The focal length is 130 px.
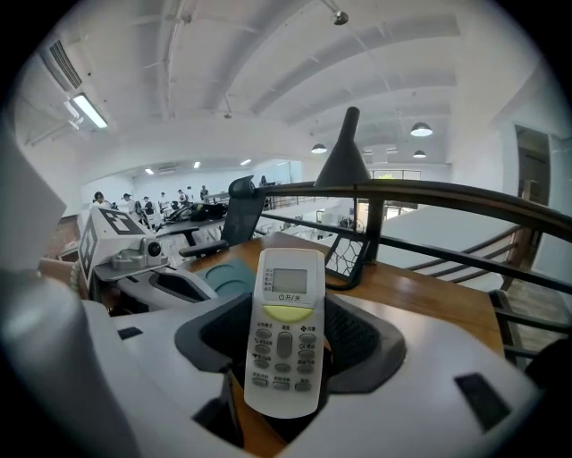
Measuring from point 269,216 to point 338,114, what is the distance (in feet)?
14.733

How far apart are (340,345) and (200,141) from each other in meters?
4.271

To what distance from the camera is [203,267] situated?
0.493 meters

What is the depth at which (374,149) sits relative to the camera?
4.317 m

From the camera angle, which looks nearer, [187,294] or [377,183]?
[187,294]

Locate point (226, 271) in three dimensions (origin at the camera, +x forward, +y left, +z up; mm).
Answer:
(347, 169, -118)

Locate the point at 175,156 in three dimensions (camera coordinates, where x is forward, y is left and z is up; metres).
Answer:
(2.545, 2.762, 1.776)

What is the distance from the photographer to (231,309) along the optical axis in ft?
0.210

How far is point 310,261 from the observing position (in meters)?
0.098

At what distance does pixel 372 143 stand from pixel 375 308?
20.285ft

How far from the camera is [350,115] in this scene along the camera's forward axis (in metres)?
0.319

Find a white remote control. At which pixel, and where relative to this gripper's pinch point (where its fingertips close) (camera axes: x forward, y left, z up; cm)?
(284, 332), offset (-3.2, -0.5, -1.3)

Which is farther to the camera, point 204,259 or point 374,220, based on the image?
point 204,259

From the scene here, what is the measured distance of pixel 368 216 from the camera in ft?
1.570

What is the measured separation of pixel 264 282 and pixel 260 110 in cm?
486.8

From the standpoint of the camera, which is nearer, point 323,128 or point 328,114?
point 328,114

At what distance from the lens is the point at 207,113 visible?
2628mm

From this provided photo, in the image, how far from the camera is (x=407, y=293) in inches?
10.59
